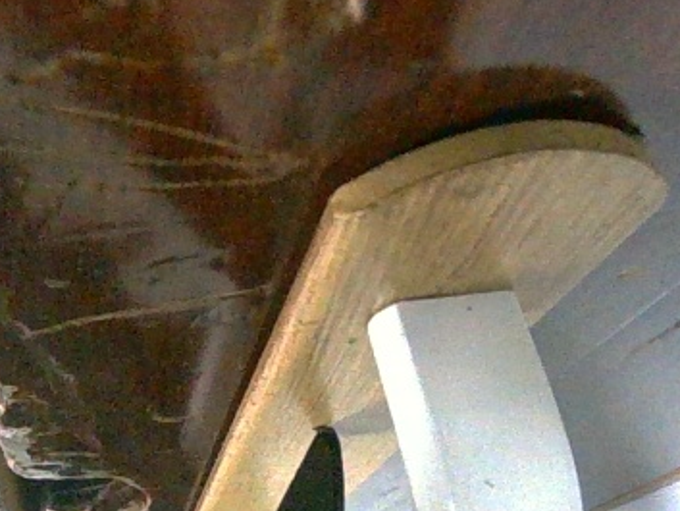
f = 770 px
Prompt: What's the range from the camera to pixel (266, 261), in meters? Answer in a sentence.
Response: Measured from the camera, pixel (266, 261) is 0.063 meters away.

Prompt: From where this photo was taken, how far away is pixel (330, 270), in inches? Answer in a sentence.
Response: Pixel (330, 270) has a depth from the camera of 2.4 inches.

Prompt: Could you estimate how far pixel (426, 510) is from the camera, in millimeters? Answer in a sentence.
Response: From the viewpoint of this photo, pixel (426, 510) is 63 millimeters away.

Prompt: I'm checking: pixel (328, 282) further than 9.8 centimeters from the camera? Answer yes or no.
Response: no

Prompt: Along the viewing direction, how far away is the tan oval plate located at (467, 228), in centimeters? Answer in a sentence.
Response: The depth of the tan oval plate located at (467, 228) is 5.9 centimeters.

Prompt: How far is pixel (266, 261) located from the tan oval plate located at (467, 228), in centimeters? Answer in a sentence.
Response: The straight-line distance between pixel (266, 261) and the tan oval plate located at (467, 228) is 1.6 centimeters.

